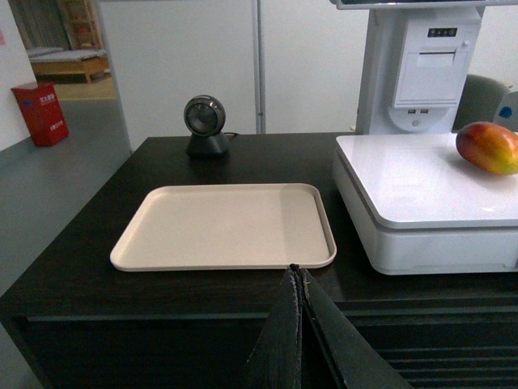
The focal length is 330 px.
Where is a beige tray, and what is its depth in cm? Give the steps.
Pixel: (261, 226)
Opposite edges: (126, 229), (328, 225)
Size in the image = √((328 − 126)² + (229 − 225)²) = 202 px
True size ≈ 30.1 cm
Depth = focal length × true size ÷ size in the image = 330 × 30.1 ÷ 202 = 49.2 cm
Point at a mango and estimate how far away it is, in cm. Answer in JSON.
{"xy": [484, 143], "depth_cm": 42.9}
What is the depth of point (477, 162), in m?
0.444
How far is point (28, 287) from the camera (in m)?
0.406
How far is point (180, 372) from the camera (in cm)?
41.5
